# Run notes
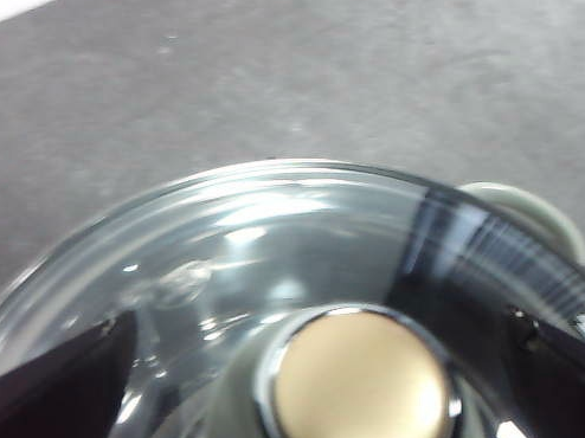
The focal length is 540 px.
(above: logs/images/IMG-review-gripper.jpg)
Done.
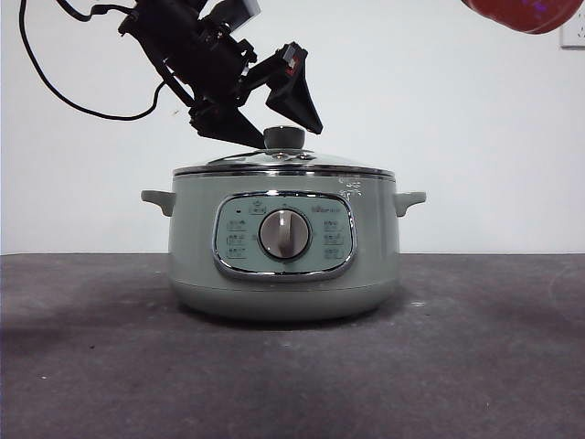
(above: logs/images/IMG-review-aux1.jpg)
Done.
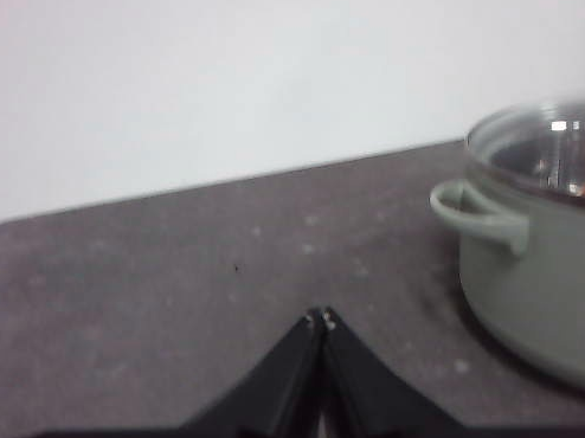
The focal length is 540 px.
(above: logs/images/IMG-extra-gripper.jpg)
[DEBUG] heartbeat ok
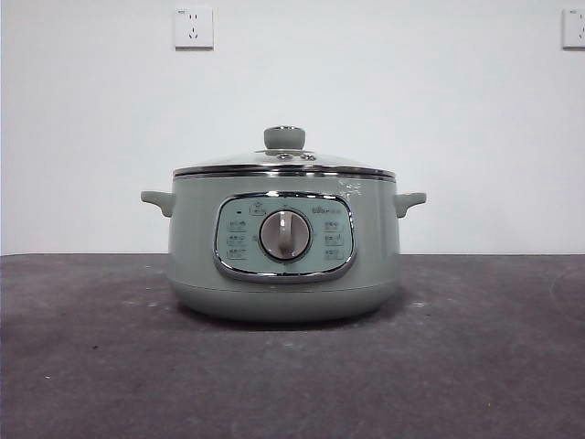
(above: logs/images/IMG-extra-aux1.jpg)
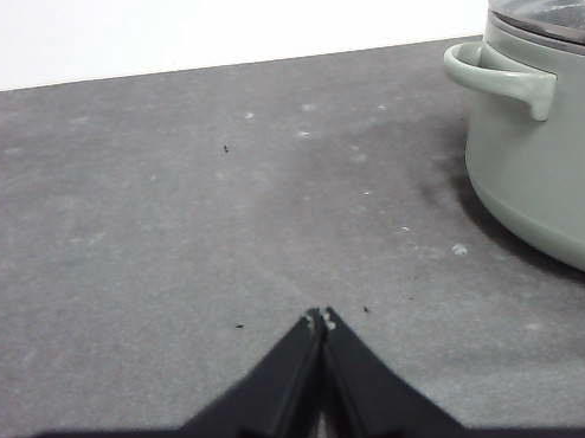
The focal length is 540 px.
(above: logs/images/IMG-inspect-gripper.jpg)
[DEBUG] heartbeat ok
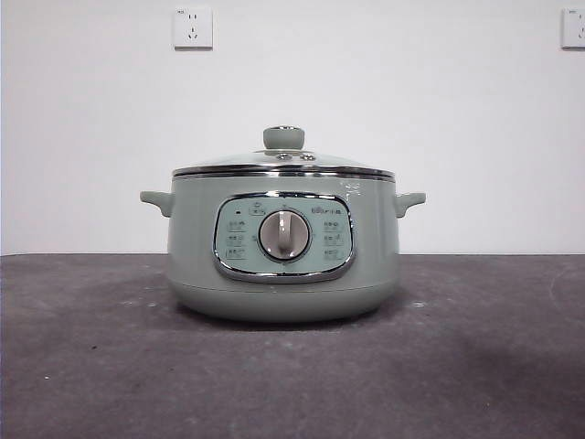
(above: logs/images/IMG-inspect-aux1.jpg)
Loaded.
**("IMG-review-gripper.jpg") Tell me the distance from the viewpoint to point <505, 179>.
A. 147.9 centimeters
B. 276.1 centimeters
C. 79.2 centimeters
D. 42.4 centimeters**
D

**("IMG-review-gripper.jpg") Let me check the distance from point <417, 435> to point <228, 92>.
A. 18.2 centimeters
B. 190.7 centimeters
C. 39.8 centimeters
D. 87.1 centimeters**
C

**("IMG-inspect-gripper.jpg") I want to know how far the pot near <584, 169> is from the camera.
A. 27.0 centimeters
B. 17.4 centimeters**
A

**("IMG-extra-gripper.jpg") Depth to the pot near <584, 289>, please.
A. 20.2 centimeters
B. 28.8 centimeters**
B

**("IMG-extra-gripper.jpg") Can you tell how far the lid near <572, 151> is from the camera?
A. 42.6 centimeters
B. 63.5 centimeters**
A

